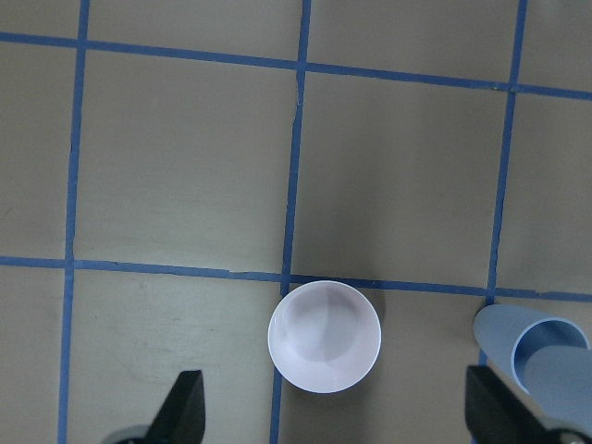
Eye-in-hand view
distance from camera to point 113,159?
Estimated at 18.9 inches.

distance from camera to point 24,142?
Estimated at 18.6 inches.

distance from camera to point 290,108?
Estimated at 19.1 inches.

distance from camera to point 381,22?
Estimated at 19.1 inches.

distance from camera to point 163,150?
Estimated at 18.9 inches.

